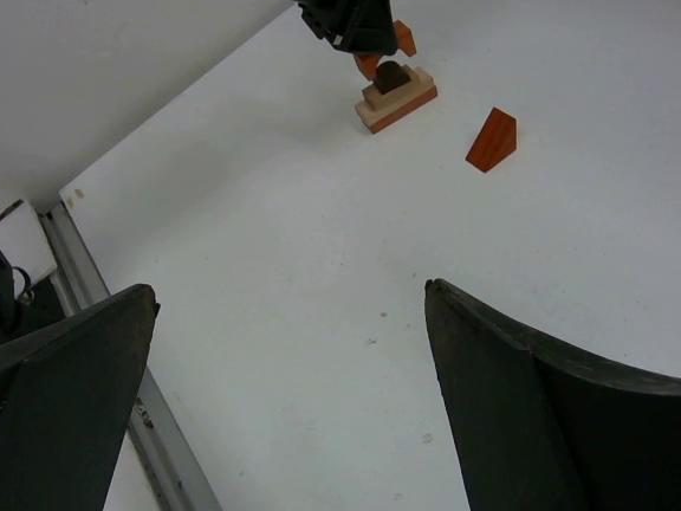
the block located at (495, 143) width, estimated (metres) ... 0.038
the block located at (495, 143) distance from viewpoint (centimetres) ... 45.2
